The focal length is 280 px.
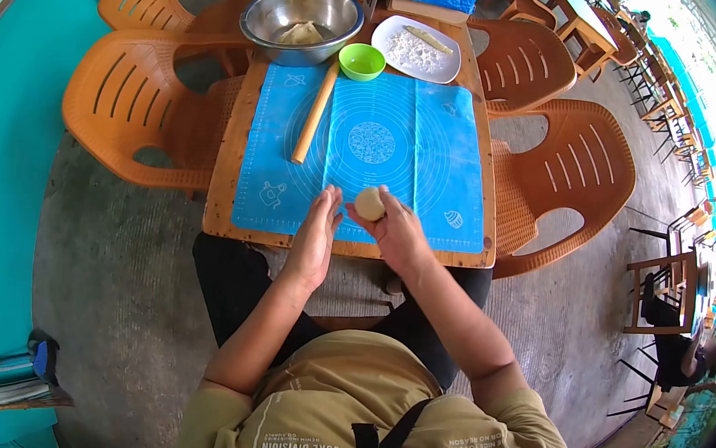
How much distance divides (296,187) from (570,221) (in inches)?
62.85

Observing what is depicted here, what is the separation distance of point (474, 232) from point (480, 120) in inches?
11.07

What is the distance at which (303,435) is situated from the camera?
206mm

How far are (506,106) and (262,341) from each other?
917mm

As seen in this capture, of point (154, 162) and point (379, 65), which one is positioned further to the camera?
point (154, 162)

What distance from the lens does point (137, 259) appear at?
3.093ft

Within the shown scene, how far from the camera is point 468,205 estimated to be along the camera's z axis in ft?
1.788

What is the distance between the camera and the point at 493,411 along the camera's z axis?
0.854ft

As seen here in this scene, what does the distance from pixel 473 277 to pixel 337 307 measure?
2.004 feet

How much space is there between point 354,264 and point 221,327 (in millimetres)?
649

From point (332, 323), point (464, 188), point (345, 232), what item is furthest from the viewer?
point (332, 323)

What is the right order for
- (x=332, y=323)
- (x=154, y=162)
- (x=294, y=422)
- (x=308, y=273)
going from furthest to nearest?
(x=154, y=162)
(x=332, y=323)
(x=308, y=273)
(x=294, y=422)

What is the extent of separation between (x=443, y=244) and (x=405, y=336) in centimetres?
21.8

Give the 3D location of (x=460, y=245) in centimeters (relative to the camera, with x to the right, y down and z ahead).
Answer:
(20.5, 4.4, 52.7)

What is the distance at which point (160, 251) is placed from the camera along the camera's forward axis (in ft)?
3.145

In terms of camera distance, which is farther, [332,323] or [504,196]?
[504,196]

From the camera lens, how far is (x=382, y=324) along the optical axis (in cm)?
60.4

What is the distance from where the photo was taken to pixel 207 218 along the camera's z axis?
461 mm

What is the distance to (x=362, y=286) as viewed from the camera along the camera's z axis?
3.534 ft

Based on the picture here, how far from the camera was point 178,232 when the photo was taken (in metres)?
0.992

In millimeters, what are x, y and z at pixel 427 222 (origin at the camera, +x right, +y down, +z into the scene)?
(135, -3, 527)

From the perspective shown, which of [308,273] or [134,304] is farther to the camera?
[134,304]

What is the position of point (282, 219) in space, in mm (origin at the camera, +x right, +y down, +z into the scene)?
(-134, -8, 483)
